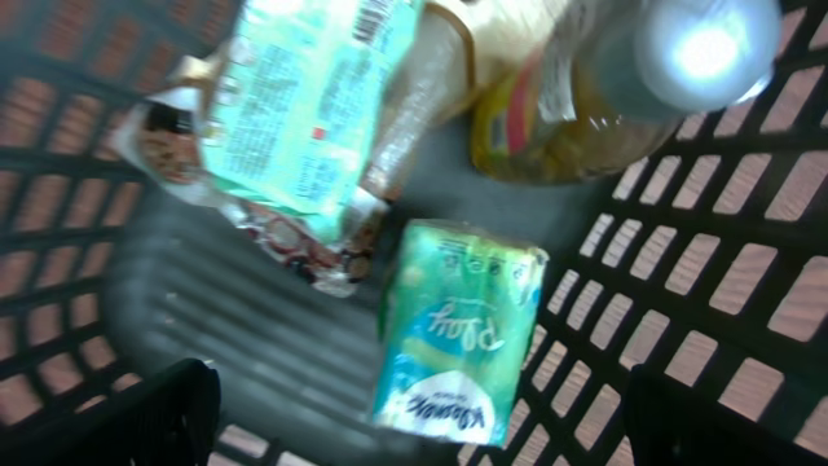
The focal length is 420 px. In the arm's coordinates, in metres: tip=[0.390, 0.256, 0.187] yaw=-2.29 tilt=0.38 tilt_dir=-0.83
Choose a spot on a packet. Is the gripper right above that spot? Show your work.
Packet: pixel (461, 299)
Going straight down, the gripper lands at: (406, 319)
Offset right in the image: about 0.019 m
Offset up in the image: about 0.007 m
Image right, in the arm's axes = (cos(yaw), sin(yaw)) = (cos(-2.29), sin(-2.29)) = (-0.659, -0.752)
Image up, in the arm's axes = (-sin(yaw), cos(yaw)) = (0.752, -0.659)
Move = offset right * image right + offset up * image up = 0.019 * (-0.659, -0.752) + 0.007 * (0.752, -0.659) = (-0.007, -0.019) m
Target = tip + move = (0.390, 0.256) + (-0.007, -0.019) = (0.383, 0.237) m
Length of the move = sqrt((-0.007)^2 + (-0.019)^2) = 0.02025 m
Lined up (within 0.02 m)? 0.02025 >= 0.02, so no
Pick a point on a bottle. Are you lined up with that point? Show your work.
Bottle: pixel (644, 62)
Going straight down, the gripper lands at: (406, 319)
Offset right in the image: about 0.051 m
Offset up in the image: about 0.071 m
Image right, in the arm's axes = (cos(yaw), sin(yaw)) = (cos(-2.29), sin(-2.29)) = (-0.659, -0.752)
Image up, in the arm's axes = (-sin(yaw), cos(yaw)) = (0.752, -0.659)
Move = offset right * image right + offset up * image up = 0.051 * (-0.659, -0.752) + 0.071 * (0.752, -0.659) = (0.020, -0.085) m
Target = tip + move = (0.390, 0.256) + (0.020, -0.085) = (0.410, 0.171) m
Length of the move = sqrt(0.020^2 + (-0.085)^2) = 0.087 m
Lined up (within 0.02 m)? 0.087 >= 0.02, so no
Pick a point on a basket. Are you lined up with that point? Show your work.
Basket: pixel (142, 286)
Going straight down, the gripper lands at: (406, 319)
Offset right in the image: about -0.155 m
Offset up in the image: about -0.011 m, after correcting for the viewing angle (in raw pixels, the point is above the landing spot)
Image right, in the arm's axes = (cos(yaw), sin(yaw)) = (cos(-2.29), sin(-2.29)) = (-0.659, -0.752)
Image up, in the arm's axes = (-sin(yaw), cos(yaw)) = (0.752, -0.659)
Move = offset right * image right + offset up * image up = -0.155 * (-0.659, -0.752) + (-0.011) * (0.752, -0.659) = (0.094, 0.124) m
Target = tip + move = (0.390, 0.256) + (0.094, 0.124) = (0.484, 0.380) m
Length of the move = sqrt(0.094^2 + 0.124^2) = 0.156 m
Lined up (within 0.02 m)? 0.156 >= 0.02, so no
